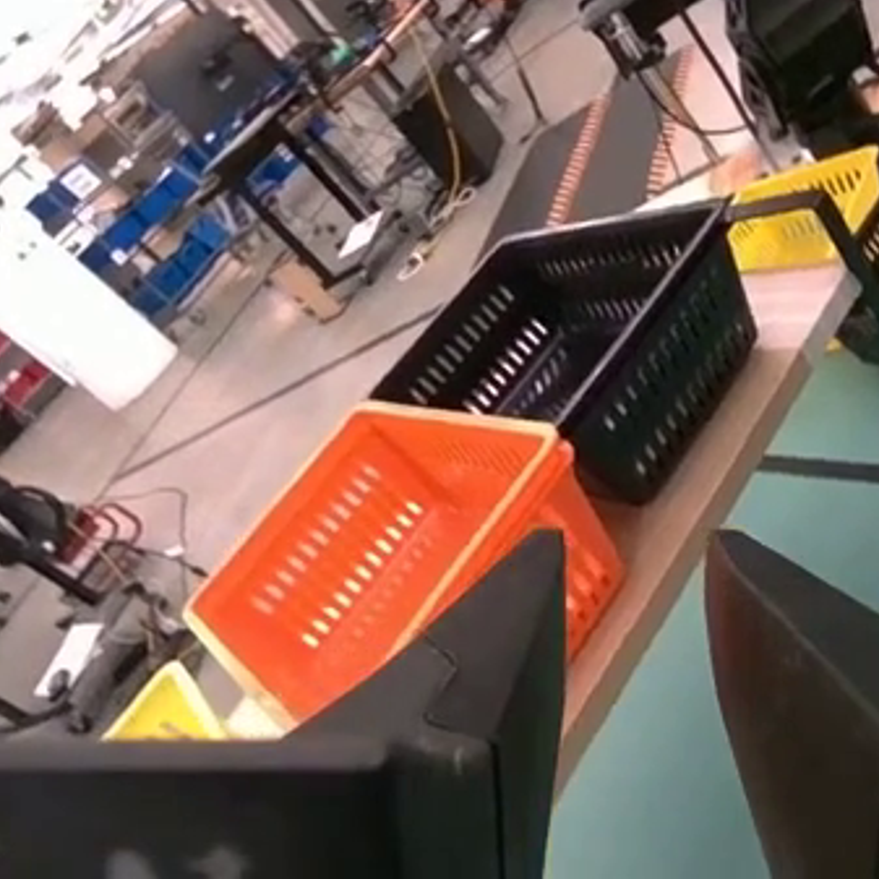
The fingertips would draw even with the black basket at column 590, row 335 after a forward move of 31 centimetres.
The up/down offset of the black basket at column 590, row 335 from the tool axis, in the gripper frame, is 5 centimetres down.
